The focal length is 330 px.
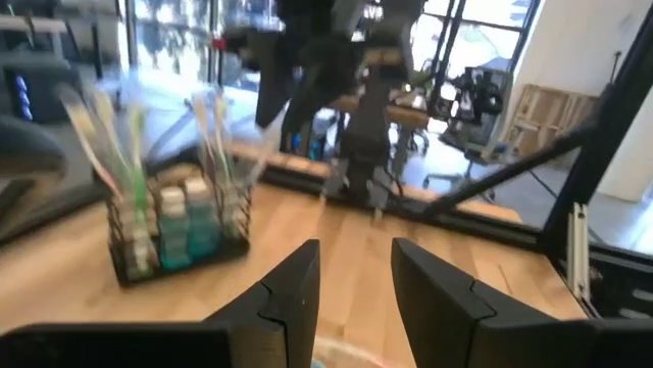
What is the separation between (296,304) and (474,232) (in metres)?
0.614

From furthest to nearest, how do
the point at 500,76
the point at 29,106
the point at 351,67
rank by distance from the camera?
the point at 29,106 → the point at 500,76 → the point at 351,67

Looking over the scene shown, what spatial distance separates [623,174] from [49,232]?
467.1cm

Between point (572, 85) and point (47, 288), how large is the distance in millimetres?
4881

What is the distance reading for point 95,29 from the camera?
354.2 centimetres

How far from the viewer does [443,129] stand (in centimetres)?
297.1

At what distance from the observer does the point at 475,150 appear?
293.1 cm

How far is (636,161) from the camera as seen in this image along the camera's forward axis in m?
3.416

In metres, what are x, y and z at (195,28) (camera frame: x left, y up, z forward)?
(1.721, 2.052, 4.237)

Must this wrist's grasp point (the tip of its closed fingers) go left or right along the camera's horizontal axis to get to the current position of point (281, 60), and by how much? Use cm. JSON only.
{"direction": "left", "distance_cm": 5.2}

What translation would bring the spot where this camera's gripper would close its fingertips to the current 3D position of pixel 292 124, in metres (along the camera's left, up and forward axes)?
(0.039, 0.070, 0.158)

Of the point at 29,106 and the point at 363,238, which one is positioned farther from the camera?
the point at 29,106

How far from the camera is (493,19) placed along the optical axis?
12.462 feet

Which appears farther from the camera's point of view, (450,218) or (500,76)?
(500,76)

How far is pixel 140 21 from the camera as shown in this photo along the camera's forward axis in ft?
13.919

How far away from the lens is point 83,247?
40.6 centimetres

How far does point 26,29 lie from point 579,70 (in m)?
5.550

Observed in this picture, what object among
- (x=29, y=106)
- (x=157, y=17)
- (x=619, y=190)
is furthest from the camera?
(x=157, y=17)

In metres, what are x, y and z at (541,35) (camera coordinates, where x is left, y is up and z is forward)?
(-2.429, 1.733, 3.733)

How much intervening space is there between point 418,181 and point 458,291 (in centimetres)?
324.4

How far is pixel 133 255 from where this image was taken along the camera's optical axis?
1.150 feet

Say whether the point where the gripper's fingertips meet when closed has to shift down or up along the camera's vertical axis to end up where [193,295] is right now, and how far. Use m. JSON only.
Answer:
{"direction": "down", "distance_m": 0.102}

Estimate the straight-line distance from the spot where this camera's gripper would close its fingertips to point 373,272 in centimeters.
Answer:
37.2

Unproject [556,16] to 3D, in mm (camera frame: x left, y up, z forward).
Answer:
(-2539, 1894, 3638)

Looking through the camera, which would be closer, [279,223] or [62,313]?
[62,313]

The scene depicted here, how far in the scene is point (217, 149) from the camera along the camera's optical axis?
1.358 feet

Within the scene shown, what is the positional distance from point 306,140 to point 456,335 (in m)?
2.000
